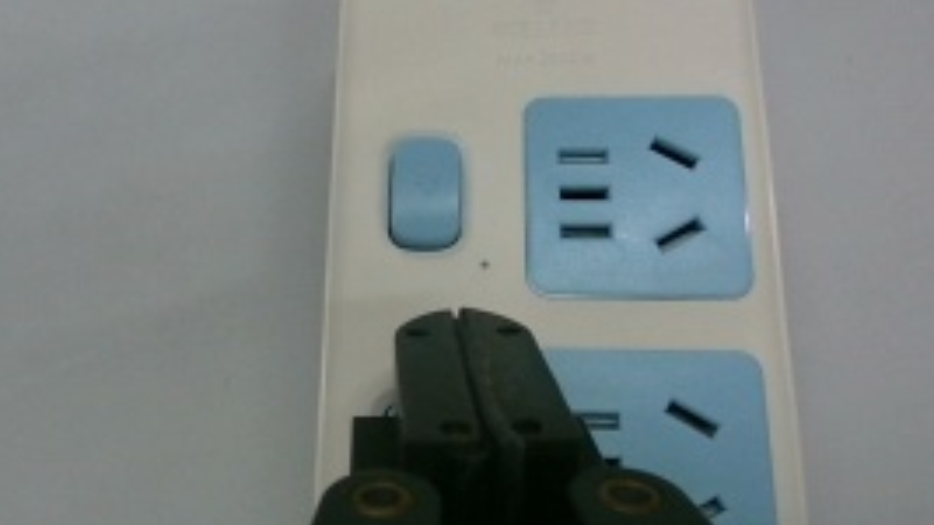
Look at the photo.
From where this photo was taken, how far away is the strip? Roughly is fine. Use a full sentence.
The strip appears at a camera distance of 125mm.
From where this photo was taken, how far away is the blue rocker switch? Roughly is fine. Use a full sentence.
The blue rocker switch appears at a camera distance of 119mm.
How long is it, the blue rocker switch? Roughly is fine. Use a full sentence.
Along its longest axis, the blue rocker switch measures 18mm.
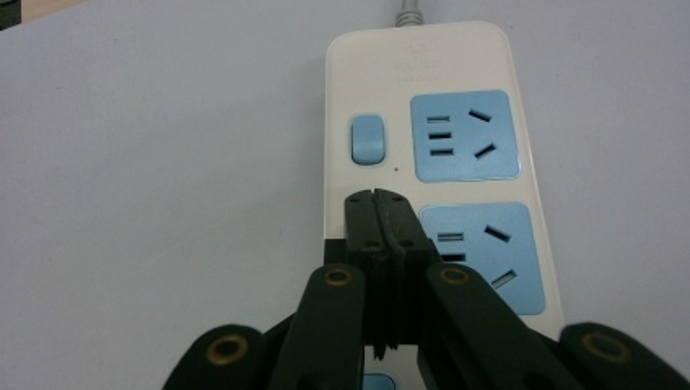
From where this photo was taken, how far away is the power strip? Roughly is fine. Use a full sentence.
The power strip appears at a camera distance of 131mm.
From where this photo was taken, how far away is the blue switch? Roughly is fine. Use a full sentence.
The blue switch appears at a camera distance of 123mm.
